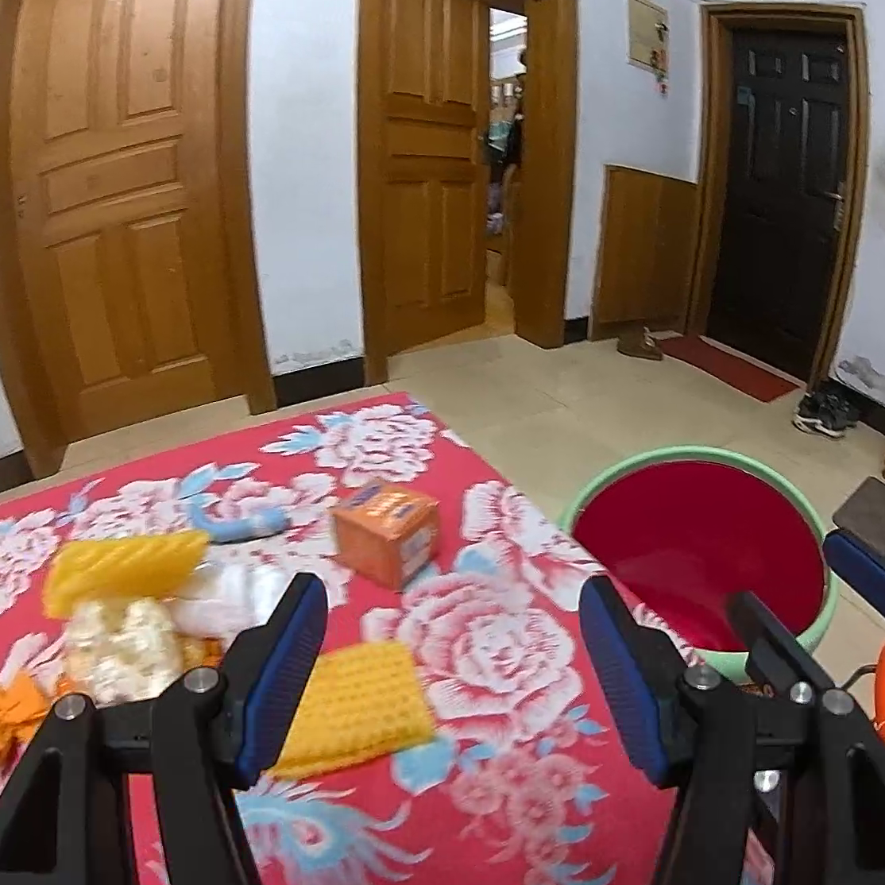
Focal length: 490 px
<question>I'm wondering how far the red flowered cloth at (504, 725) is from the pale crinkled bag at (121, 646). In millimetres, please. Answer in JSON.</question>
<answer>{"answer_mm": 179}</answer>
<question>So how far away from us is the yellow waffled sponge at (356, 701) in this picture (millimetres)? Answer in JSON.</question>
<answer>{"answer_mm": 196}</answer>
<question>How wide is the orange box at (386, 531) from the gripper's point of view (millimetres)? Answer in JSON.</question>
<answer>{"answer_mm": 64}</answer>
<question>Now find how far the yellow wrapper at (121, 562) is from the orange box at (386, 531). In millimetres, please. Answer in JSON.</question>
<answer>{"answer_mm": 139}</answer>
